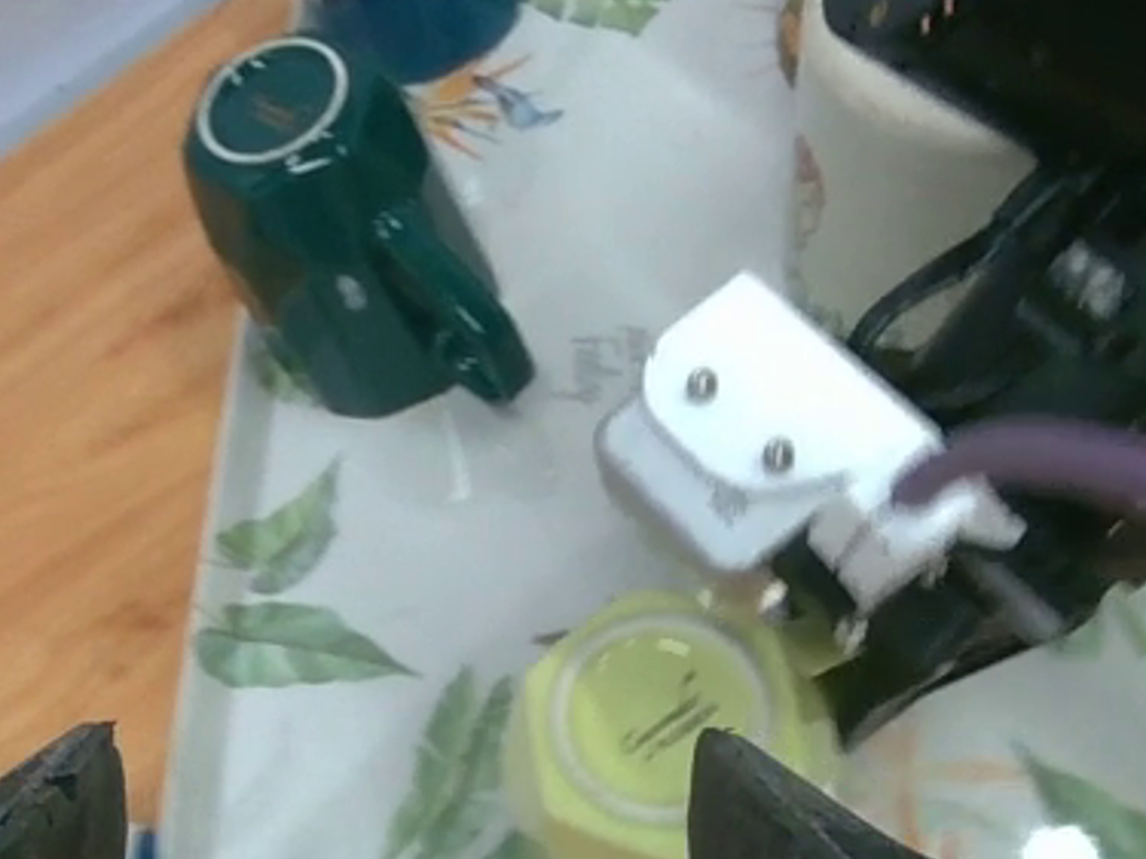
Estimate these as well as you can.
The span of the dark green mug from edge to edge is 0.07 m.
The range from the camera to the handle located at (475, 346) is 0.41 m.
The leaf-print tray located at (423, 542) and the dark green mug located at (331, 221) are 0.11 m apart.
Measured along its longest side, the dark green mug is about 0.12 m.
